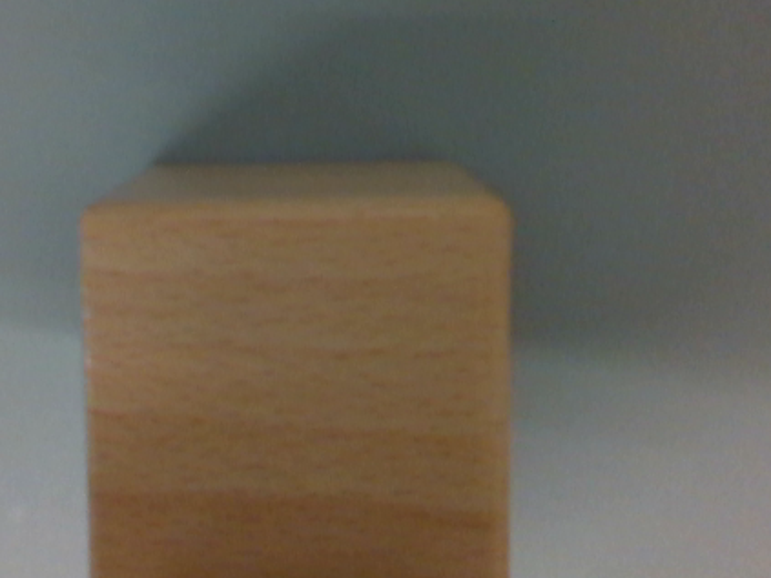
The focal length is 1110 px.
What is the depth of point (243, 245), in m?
0.11
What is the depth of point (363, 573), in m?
0.11
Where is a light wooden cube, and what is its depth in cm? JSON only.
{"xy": [296, 323], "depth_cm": 10.8}
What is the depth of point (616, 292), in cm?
15.4
